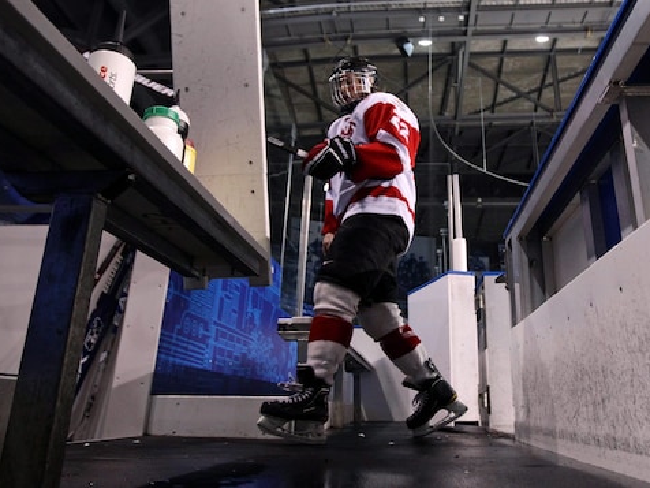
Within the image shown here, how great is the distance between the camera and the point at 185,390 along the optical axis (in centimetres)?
239

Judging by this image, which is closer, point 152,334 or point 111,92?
point 111,92

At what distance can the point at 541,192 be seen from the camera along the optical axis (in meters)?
1.55

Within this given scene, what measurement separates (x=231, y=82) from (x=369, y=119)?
476mm

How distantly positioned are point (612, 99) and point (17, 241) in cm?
247

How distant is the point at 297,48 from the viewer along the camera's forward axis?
397cm

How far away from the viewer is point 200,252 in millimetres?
1052

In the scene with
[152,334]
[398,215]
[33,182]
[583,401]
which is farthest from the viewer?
[152,334]

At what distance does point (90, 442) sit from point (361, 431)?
3.81ft

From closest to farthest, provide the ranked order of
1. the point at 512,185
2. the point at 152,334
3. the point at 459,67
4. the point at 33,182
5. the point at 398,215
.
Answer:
the point at 33,182 < the point at 398,215 < the point at 152,334 < the point at 459,67 < the point at 512,185

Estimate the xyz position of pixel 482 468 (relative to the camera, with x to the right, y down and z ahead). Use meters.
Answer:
(0.33, 0.46, 0.94)

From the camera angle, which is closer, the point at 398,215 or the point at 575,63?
the point at 398,215

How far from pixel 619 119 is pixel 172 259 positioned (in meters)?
1.10

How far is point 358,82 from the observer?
1.63 m

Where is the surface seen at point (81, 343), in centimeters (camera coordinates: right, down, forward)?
(-28, 12, 56)

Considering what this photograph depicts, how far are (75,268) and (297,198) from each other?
5.85 metres

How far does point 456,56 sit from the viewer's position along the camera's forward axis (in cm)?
425

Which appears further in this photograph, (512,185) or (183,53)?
(512,185)

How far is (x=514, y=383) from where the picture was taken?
176 centimetres

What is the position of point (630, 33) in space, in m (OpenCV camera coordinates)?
(0.61, -0.42, 0.89)

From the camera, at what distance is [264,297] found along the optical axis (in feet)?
13.3

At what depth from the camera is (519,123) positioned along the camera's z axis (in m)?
4.99

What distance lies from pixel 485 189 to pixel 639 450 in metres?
6.45
